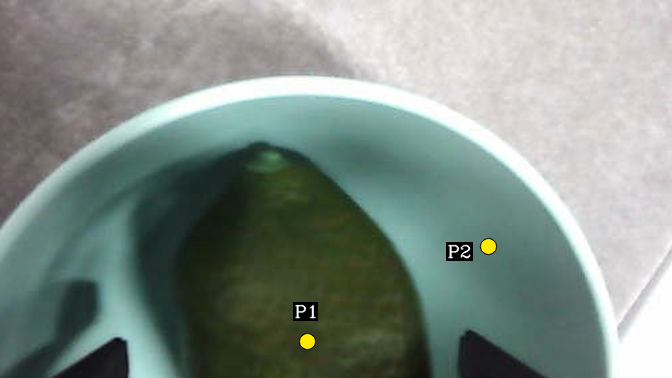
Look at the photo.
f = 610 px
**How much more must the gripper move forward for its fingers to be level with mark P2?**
16 mm

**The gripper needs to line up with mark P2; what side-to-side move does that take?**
right 41 mm

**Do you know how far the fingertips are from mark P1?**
19 mm

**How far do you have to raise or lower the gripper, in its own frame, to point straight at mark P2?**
up 16 mm

